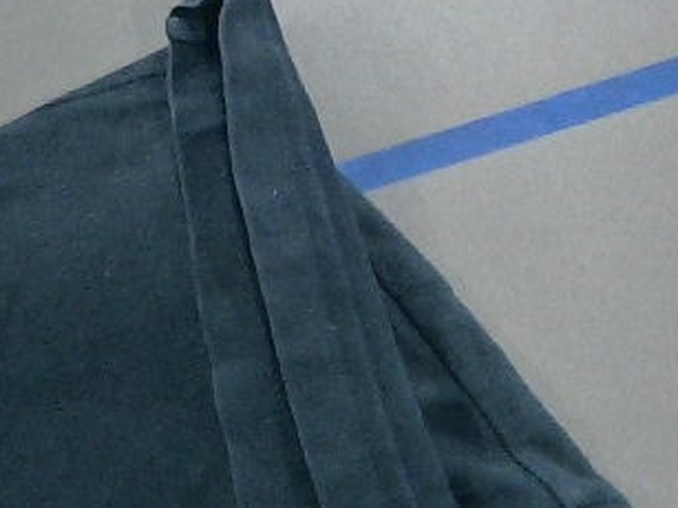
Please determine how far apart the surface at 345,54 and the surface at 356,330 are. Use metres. 0.079
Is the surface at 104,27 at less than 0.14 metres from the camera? no
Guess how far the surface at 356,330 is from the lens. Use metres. 0.254
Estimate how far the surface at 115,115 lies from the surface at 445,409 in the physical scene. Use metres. 0.118
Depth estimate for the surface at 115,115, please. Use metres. 0.276
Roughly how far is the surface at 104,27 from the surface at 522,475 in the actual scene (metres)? 0.166
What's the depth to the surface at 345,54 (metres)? 0.281
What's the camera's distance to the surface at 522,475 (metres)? 0.259
